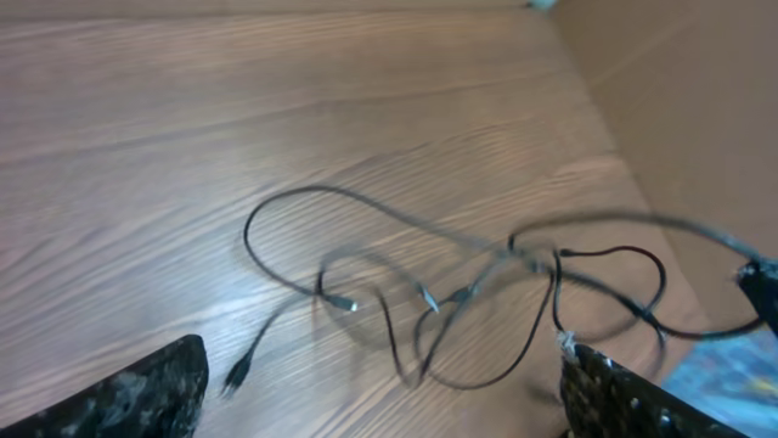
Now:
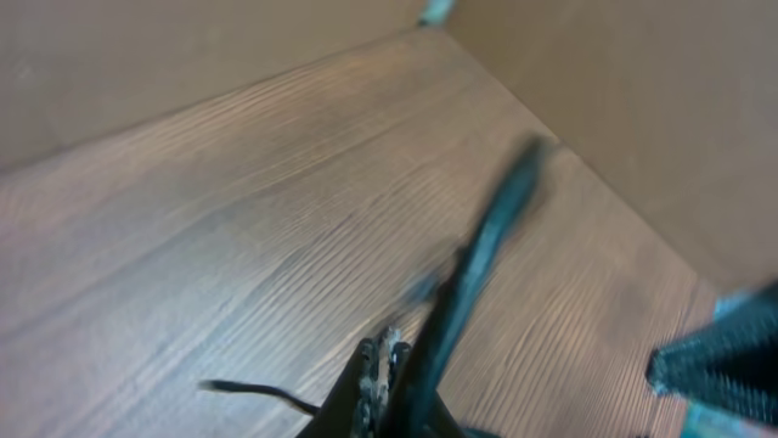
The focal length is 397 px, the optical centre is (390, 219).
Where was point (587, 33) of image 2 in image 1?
[680, 55]
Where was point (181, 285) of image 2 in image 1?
[288, 147]
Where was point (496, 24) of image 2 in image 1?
[598, 25]
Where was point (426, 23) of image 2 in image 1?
[532, 6]
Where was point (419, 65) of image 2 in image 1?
[517, 40]
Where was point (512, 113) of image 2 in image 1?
[584, 110]
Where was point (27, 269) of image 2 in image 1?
[185, 94]
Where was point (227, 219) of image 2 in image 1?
[332, 111]
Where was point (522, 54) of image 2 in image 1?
[612, 59]
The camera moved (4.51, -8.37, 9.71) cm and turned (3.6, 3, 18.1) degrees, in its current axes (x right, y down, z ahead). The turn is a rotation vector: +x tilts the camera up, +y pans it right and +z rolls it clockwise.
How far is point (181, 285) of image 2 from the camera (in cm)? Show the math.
In image 1: (288, 147)
Lens distortion: small
With the camera's turn undone = (288, 147) rotated by (-3.6, -3, -18.1) degrees = (253, 210)
Parallax in y = 210 - 285 = -75 px
Pixels from centre = 210 - 219 = -9 px
Depth = (focal length * move down - pixels from centre * move ahead) / parallax = (397 * (-8.37) - (-9) * 9.71) / (-75) = (-3322.89 - (-87.39)) / (-75) = -3235.5 / (-75) = 43.1 cm
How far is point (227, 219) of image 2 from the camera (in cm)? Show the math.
In image 1: (332, 111)
Lens distortion: small
With the camera's turn undone = (332, 111) rotated by (-3.6, -3, -18.1) degrees = (285, 162)
Parallax in x = 285 - 227 = 58 px
Pixels from centre = 285 - 390 = -105 px
Depth = (focal length * move right - pixels from centre * move ahead) / parallax = (397 * 4.51 - (-105) * 9.71) / 58 = (1790.47 - (-1019.55)) / 58 = 2810.02 / 58 = 48.4 cm
